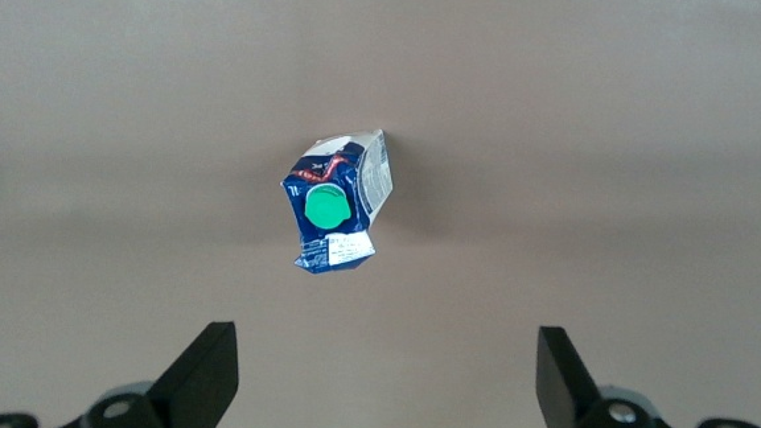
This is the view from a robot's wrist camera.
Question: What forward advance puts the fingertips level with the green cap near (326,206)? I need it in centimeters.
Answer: Roughly 21.8 cm.

